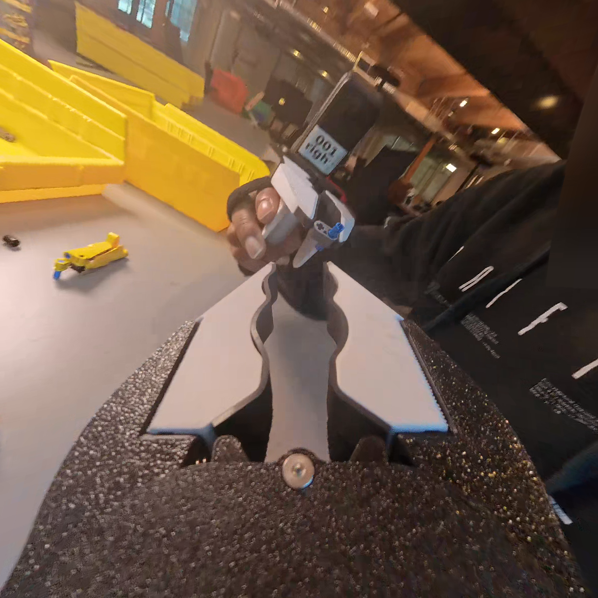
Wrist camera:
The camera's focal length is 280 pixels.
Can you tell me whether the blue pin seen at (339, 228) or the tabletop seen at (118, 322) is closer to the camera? blue pin
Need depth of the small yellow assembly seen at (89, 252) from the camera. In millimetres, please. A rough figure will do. 247
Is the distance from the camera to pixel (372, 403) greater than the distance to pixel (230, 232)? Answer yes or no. no
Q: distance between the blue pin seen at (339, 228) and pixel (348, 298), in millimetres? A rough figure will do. 53
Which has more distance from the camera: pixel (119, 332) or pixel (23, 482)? pixel (119, 332)
